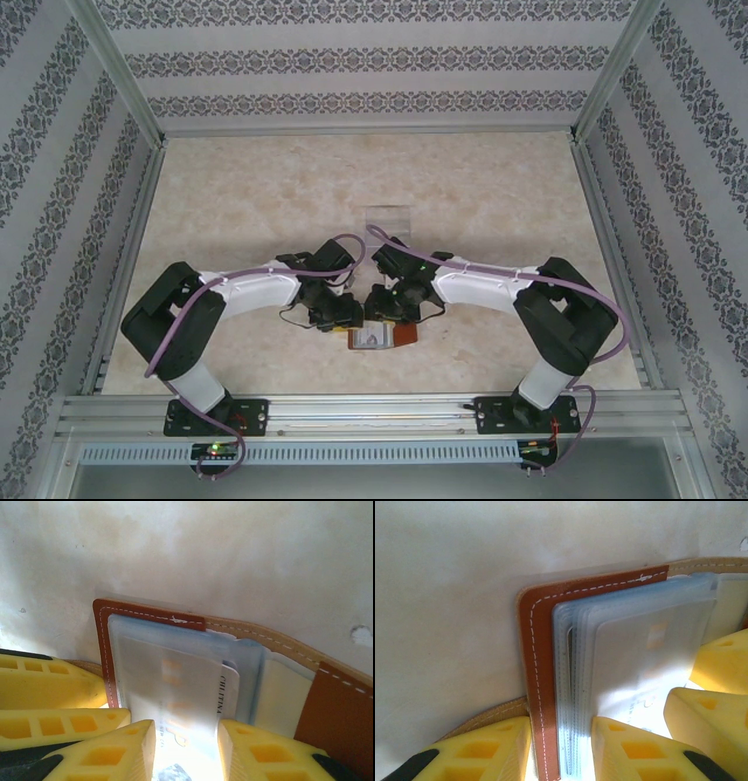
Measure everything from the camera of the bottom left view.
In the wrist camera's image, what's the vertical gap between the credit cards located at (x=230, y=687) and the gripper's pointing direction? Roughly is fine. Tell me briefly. Target offset 0.02 m up.
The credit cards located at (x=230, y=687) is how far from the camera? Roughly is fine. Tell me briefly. Approximately 0.09 m.
